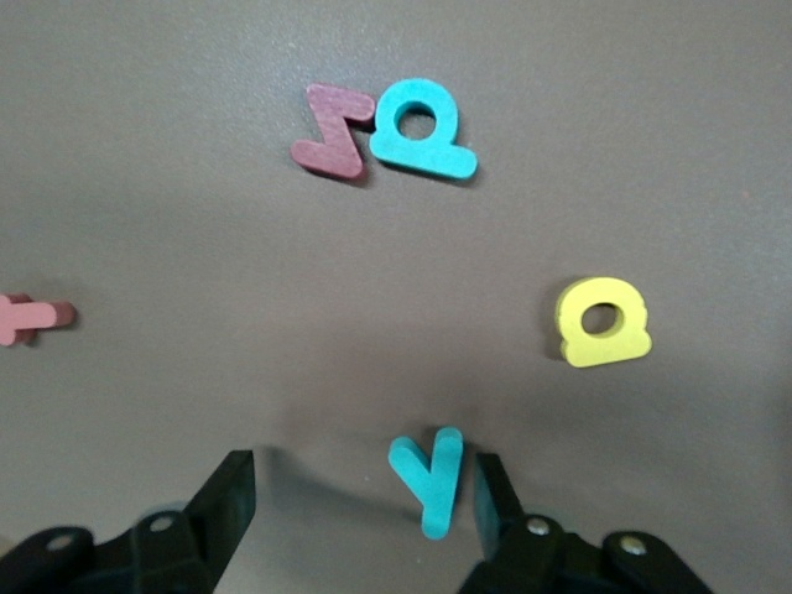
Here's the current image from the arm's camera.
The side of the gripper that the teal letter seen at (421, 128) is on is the right.
